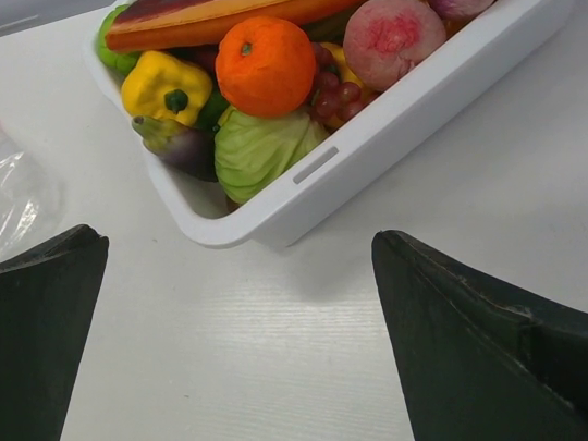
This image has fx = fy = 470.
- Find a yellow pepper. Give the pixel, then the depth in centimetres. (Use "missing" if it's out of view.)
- <163, 87>, 40.2 centimetres
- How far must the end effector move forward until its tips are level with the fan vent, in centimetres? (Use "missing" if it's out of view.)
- missing
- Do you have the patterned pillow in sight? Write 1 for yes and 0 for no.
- 0
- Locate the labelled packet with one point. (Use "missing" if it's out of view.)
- missing
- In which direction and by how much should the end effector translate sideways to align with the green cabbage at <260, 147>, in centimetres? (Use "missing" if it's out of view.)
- Right by 1.4 centimetres
